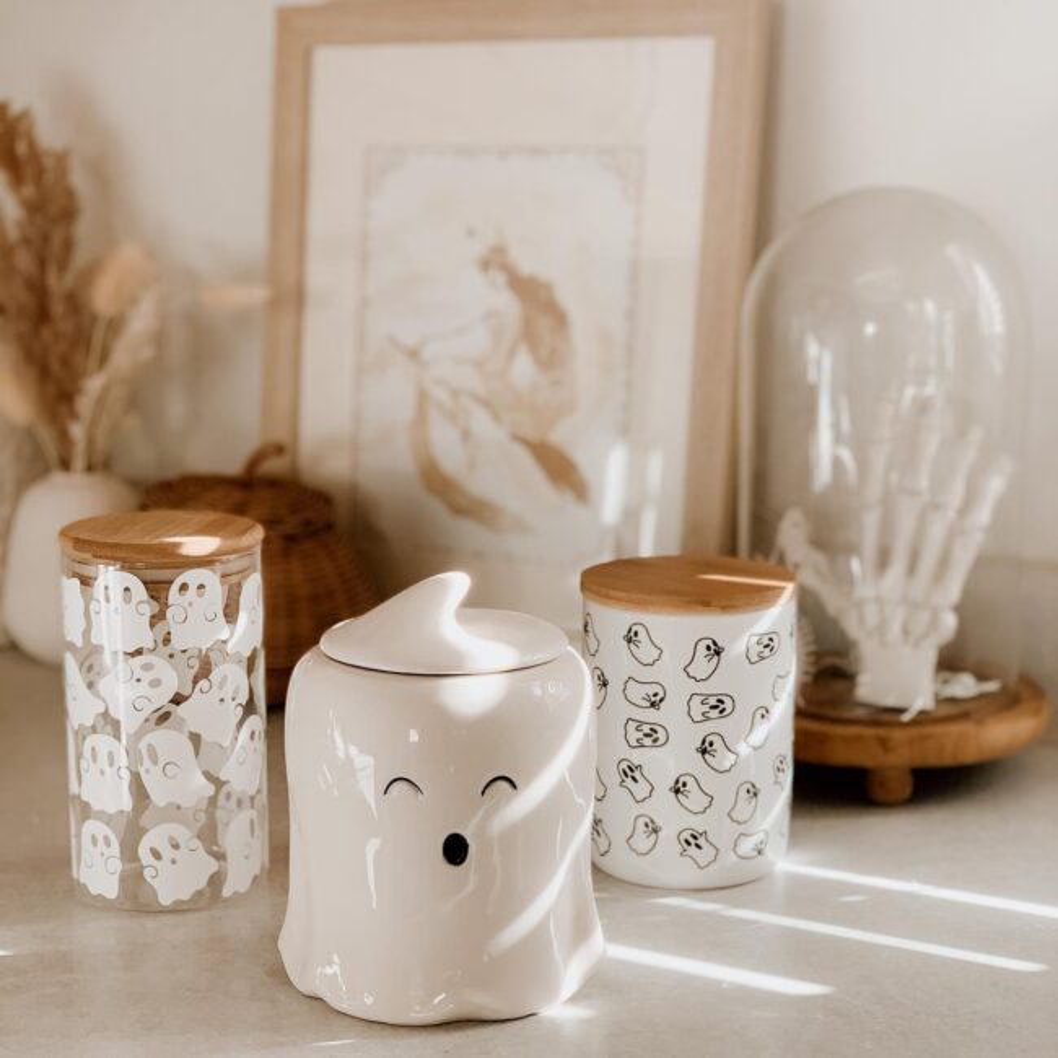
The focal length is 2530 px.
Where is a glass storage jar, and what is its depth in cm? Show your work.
Location: (165, 707)
Opposite edges: (161, 511), (168, 909)
Apparent size = √((168 - 161)² + (909 - 511)²) = 398 px
Physical size ≈ 18.6 cm
Distance = focal length × physical size / apparent size = 2530 × 18.6 / 398 = 118.2 cm
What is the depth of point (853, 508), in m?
1.404
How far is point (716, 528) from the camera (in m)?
1.456
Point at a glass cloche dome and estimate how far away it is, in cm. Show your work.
Location: (891, 438)
Opposite edges: (866, 194), (915, 707)
Apparent size = √((915 - 866)² + (707 - 194)²) = 515 px
Physical size ≈ 28.5 cm
Distance = focal length × physical size / apparent size = 2530 × 28.5 / 515 = 140.0 cm
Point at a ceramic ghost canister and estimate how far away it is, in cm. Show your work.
Location: (440, 814)
Opposite edges: (433, 1023), (446, 573)
Apparent size = √((446 - 433)² + (1023 - 573)²) = 450 px
Physical size ≈ 19.4 cm
Distance = focal length × physical size / apparent size = 2530 × 19.4 / 450 = 109.1 cm
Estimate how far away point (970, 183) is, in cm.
142.7
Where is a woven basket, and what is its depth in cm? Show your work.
Location: (287, 555)
Opposite edges: (218, 474), (329, 624)
Apparent size = √((329 - 218)² + (624 - 474)²) = 187 px
Physical size ≈ 10.8 cm
Distance = focal length × physical size / apparent size = 2530 × 10.8 / 187 = 146.1 cm
